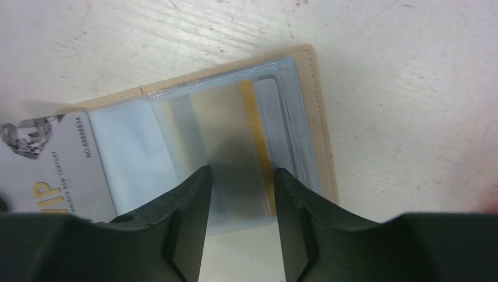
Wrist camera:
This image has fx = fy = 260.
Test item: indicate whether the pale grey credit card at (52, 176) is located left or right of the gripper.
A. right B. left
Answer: B
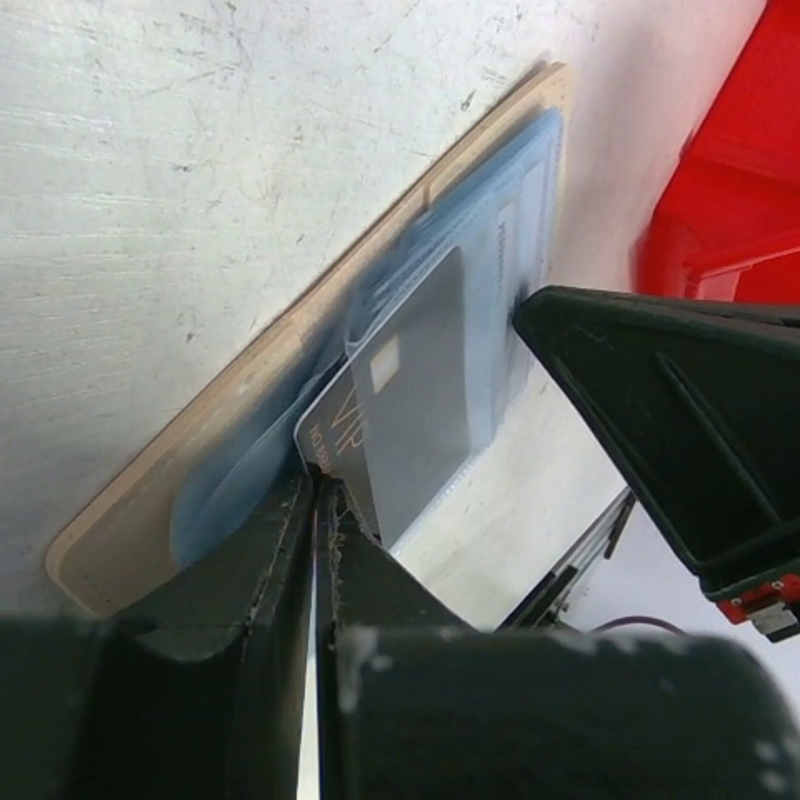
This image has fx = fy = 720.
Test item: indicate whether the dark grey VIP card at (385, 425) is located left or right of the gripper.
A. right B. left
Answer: A
